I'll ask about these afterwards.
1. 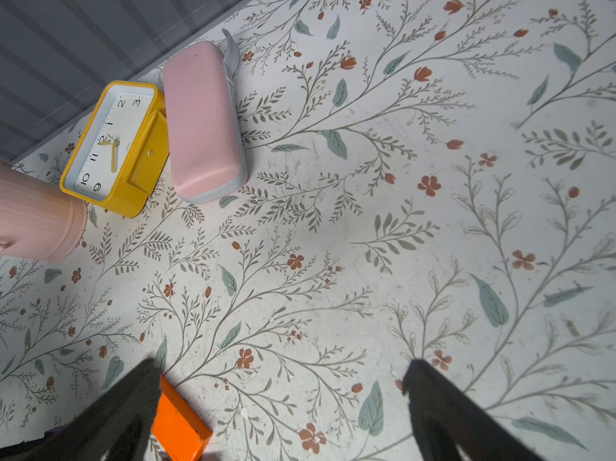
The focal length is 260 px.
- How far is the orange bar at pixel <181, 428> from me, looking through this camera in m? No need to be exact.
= 0.21
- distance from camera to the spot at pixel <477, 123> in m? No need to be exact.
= 0.23
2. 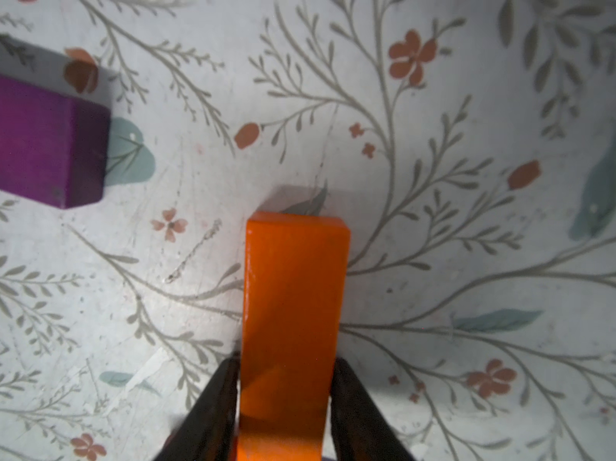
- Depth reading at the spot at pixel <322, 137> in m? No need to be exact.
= 0.08
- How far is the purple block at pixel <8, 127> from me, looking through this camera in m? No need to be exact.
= 0.06
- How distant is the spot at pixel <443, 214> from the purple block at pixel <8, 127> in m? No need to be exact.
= 0.13
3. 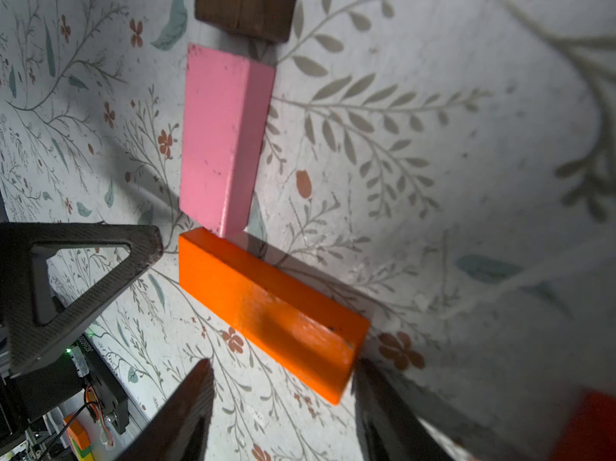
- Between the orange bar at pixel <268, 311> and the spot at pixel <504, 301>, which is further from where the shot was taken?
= orange bar at pixel <268, 311>
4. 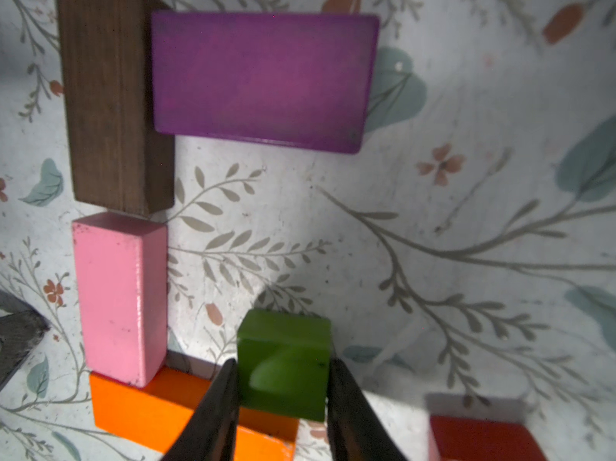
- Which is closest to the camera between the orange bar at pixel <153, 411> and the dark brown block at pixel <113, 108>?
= dark brown block
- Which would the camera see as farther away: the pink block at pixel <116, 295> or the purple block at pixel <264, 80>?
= pink block
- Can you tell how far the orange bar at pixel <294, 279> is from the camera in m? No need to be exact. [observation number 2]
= 0.08
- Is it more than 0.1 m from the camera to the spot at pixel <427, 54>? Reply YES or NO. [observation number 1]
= YES
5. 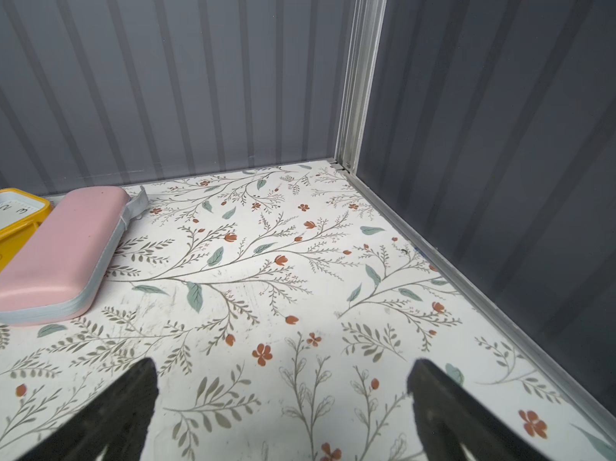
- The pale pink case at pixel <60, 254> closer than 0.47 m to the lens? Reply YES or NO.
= YES
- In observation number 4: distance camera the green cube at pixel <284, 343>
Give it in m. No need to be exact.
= 0.08
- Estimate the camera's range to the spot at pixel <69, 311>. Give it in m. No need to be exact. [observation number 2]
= 0.09
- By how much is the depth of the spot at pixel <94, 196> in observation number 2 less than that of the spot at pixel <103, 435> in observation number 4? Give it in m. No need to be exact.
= 0.06
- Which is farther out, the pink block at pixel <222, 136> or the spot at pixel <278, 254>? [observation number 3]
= spot at pixel <278, 254>
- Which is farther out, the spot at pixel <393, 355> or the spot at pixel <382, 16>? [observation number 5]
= spot at pixel <382, 16>
